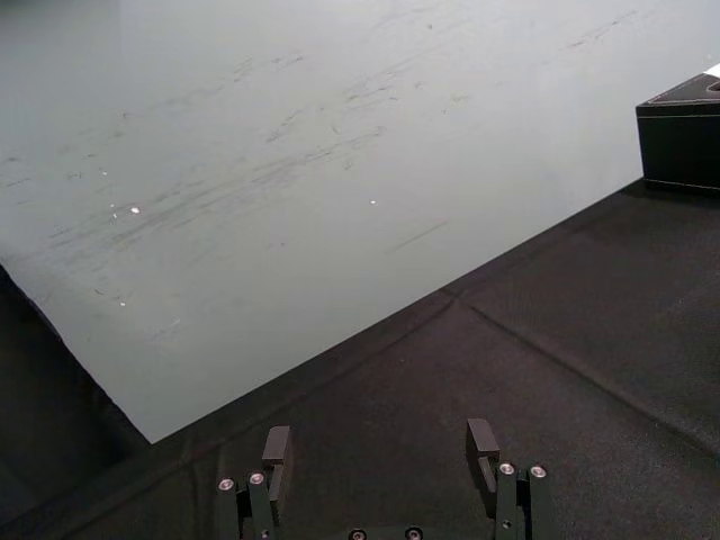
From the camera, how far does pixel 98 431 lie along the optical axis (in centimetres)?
65.4

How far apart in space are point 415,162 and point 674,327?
0.460m

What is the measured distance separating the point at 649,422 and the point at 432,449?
16.0 cm

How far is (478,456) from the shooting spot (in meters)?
0.155

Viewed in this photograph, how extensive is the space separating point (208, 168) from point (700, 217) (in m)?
0.614

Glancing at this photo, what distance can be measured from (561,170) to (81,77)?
77.2 cm

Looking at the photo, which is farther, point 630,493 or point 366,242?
point 366,242

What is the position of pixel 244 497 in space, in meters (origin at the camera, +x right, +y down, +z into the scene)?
(-0.040, 0.076, 0.148)

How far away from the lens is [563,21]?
719mm

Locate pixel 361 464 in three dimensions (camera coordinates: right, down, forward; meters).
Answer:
(-0.002, 0.169, 0.387)

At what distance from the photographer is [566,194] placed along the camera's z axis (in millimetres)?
837

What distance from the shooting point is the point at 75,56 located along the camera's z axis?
56.8 centimetres

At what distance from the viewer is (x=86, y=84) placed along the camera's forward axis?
575 millimetres

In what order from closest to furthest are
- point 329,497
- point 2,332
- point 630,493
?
point 630,493
point 329,497
point 2,332

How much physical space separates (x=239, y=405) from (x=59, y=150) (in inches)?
16.30

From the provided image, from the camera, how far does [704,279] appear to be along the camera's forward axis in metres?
0.388

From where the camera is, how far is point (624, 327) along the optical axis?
384 millimetres

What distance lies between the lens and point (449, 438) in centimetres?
37.3

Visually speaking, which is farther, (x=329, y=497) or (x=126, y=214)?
(x=126, y=214)

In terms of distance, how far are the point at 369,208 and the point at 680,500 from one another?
561 mm

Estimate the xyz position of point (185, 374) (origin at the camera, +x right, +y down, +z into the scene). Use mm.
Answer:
(-291, 169, 723)

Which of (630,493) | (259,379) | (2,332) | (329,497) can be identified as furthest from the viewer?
(259,379)

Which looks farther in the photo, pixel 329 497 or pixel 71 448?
pixel 71 448
